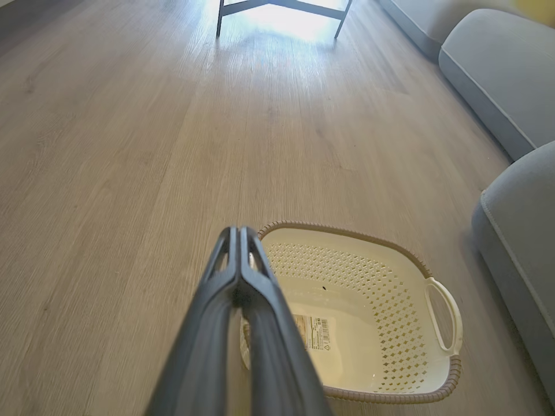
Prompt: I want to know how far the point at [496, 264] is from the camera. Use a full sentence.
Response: Looking through the camera, the point at [496, 264] is about 65.5 cm away.

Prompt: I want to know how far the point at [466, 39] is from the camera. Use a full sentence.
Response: Looking through the camera, the point at [466, 39] is about 135.6 cm away.

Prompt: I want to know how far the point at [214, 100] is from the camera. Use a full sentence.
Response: Looking through the camera, the point at [214, 100] is about 89.8 cm away.

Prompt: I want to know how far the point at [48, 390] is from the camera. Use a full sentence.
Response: Looking through the camera, the point at [48, 390] is about 36.5 cm away.

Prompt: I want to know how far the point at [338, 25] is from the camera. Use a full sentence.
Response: Looking through the camera, the point at [338, 25] is about 165.7 cm away.

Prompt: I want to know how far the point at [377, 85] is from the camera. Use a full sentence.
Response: Looking through the camera, the point at [377, 85] is about 126.7 cm away.

